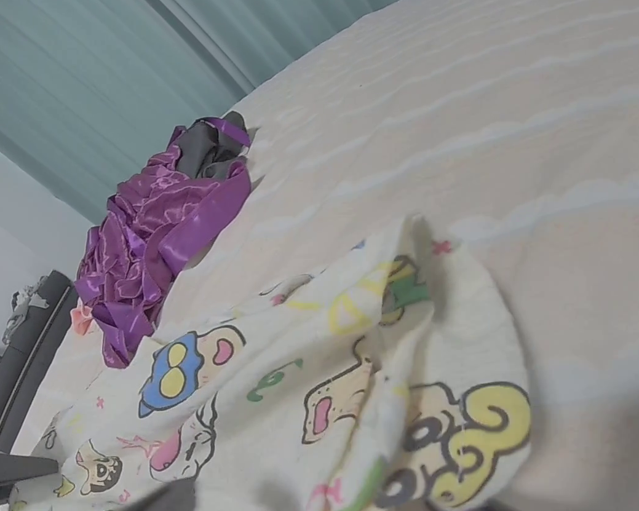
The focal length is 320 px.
What distance is there between point 560,163 and point 517,118?
A. 11.2 cm B. 5.5 cm C. 46.5 cm D. 22.8 cm
-> B.
Find which of point 517,118 and point 388,104 lies farther from the camera.
A. point 388,104 B. point 517,118
-> A.
In the actual world, point 91,347 is how far from point 388,104?
A. 28.5 cm B. 51.6 cm C. 168.6 cm D. 93.3 cm
-> B.
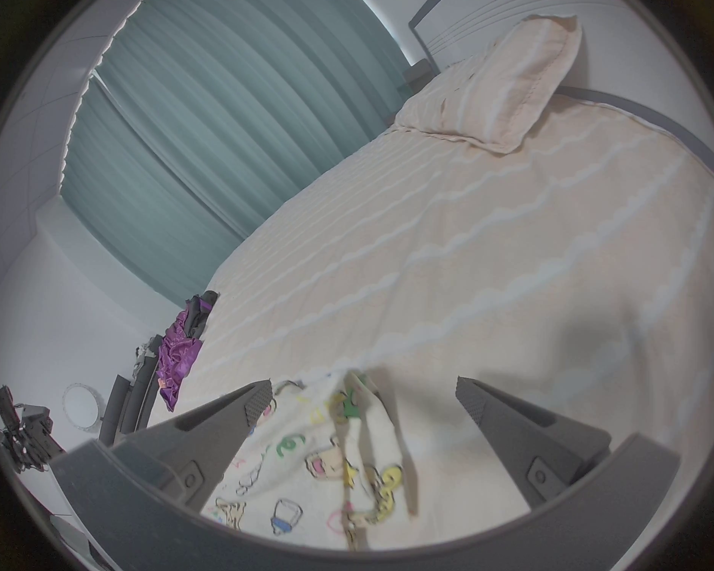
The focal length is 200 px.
What distance is there between point 372,379 and point 318,295?
A. 9.8 cm B. 14.8 cm C. 22.4 cm
-> B.
Find which of point 491,260 and point 507,155 lies farther from the camera.
A. point 491,260 B. point 507,155
-> B.
In the actual world, point 491,260 is how far from point 406,229?
A. 7.8 cm B. 11.8 cm
-> B.
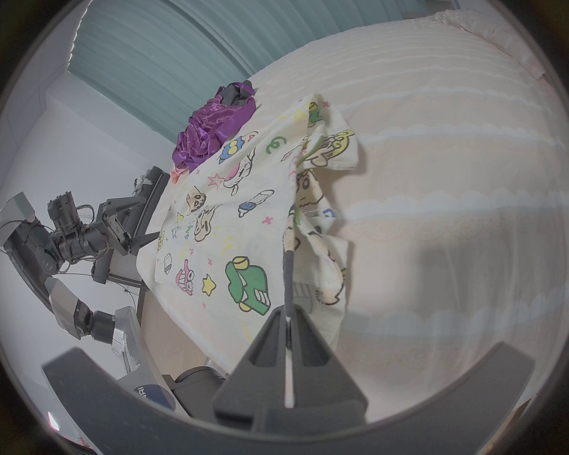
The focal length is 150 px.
What distance is there between point 374,247 and point 401,288?
A. 3.1 cm B. 1.8 cm C. 1.1 cm D. 0.6 cm
-> A.
Find which of point 401,288 and point 180,228 lies farther from the camera.
A. point 401,288 B. point 180,228
-> B.
In the actual world, point 360,166 is how far from point 180,228?
A. 38.4 cm B. 11.5 cm C. 21.0 cm
-> C.
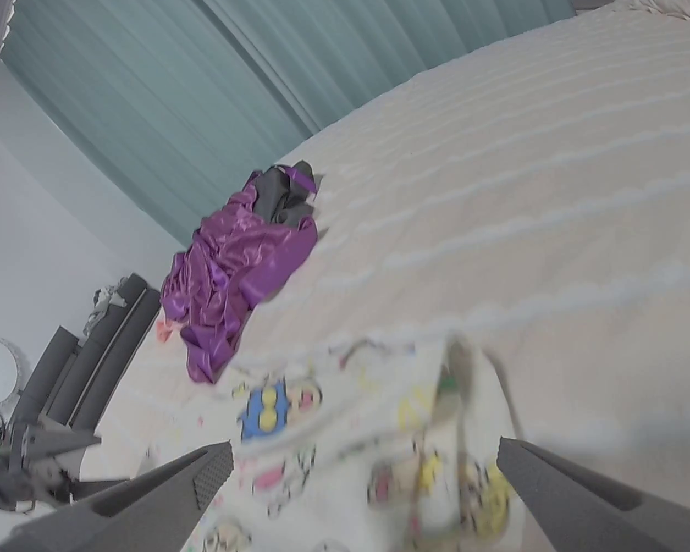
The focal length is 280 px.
What distance is there between point 514,163 and point 430,274?
A. 7.5 cm B. 15.4 cm C. 3.7 cm D. 31.5 cm
-> B.
Find which of point 218,452 and point 437,98 lies farther from the camera.
A. point 437,98 B. point 218,452
-> A.
In the actual world, point 353,257 is how far from point 218,452?
A. 40.7 cm B. 8.9 cm C. 24.5 cm D. 14.7 cm
-> C.
